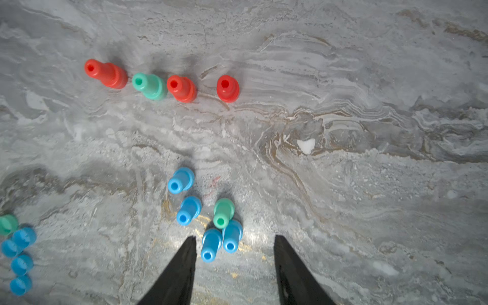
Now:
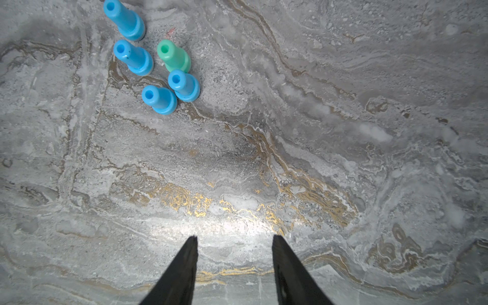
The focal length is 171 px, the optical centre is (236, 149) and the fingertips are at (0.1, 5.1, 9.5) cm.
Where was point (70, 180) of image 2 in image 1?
[129, 290]
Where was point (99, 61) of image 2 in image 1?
[153, 199]
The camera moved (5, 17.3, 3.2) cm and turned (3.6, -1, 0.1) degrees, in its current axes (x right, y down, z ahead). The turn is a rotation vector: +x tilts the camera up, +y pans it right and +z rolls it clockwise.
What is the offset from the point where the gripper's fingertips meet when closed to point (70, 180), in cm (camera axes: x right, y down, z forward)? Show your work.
In image 1: (129, 290)
Lens distortion: small, but non-square pixels can throw off triangulation
Estimated depth: about 20.7 cm
Right of the camera: about -20.1 cm
Down from the camera: about 3.6 cm
From the fingertips = (right, down, depth) - fingertips = (-20.1, 3.6, 20.7) - (0.1, 5.1, 9.5) = (-20.2, -1.5, 11.2) cm
Would the fingertips close on that exact spot? no
